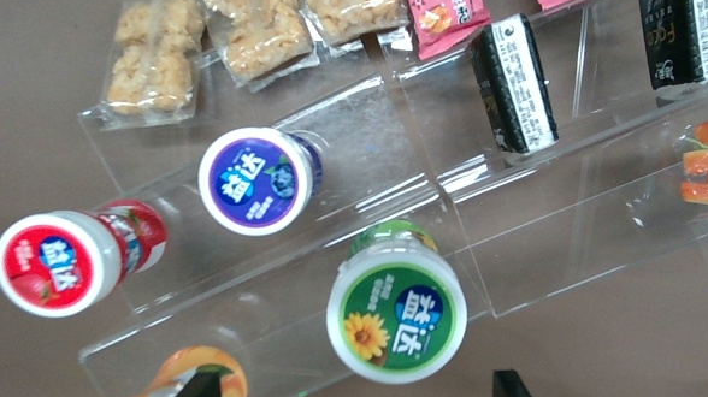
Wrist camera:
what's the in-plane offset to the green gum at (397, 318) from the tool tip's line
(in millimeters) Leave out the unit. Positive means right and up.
12, 11
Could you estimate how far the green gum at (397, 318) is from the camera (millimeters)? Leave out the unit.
179
